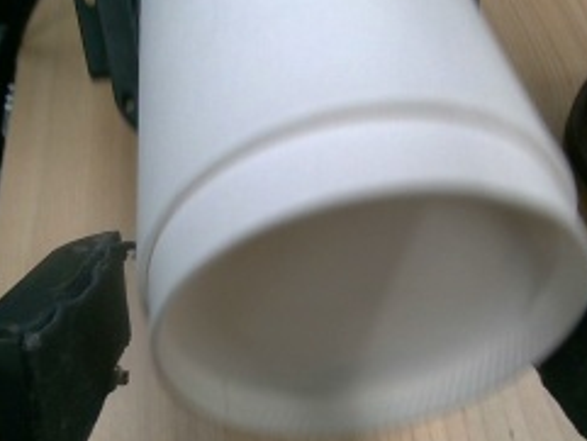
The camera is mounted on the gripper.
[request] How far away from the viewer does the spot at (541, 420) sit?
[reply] 19.2 centimetres
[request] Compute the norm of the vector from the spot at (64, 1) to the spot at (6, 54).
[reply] 5.8 centimetres
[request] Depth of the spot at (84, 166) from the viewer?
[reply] 28.9 centimetres
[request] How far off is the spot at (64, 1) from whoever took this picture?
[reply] 37.2 centimetres
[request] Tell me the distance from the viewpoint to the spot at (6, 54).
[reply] 35.1 centimetres
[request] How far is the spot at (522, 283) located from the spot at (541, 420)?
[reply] 14.6 centimetres
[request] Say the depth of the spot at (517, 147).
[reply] 6.2 centimetres
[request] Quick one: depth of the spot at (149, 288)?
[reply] 7.9 centimetres
